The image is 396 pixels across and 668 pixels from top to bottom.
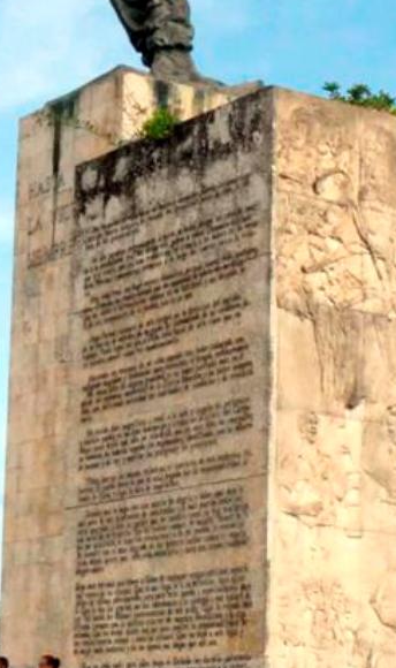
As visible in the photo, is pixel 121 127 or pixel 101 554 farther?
pixel 121 127

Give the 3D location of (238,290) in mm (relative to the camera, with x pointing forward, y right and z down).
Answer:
(14956, 286, -302)

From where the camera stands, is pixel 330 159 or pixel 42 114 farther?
pixel 42 114

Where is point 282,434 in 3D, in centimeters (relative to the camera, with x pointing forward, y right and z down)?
(1448, 57, 68)

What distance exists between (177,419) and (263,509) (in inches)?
51.4

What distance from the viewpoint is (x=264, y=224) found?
14833 millimetres

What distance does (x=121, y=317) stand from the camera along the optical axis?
16.3 m

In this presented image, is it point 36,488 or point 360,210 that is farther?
point 36,488

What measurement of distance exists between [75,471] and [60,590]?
9.61 ft

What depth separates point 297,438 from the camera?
1456 centimetres

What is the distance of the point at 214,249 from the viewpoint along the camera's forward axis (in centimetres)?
1530

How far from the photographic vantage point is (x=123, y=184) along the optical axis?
16.6 meters

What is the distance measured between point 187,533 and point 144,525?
0.61 metres

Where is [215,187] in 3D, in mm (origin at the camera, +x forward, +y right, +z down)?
(15416, 129, -1058)

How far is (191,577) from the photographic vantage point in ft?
49.2

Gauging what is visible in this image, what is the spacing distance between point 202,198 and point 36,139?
219 inches

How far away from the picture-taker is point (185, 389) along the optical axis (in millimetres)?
15344

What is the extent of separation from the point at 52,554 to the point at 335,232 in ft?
18.7

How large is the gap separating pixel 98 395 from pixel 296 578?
9.11 ft

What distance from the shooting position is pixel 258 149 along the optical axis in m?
15.0

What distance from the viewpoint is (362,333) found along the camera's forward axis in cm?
1505
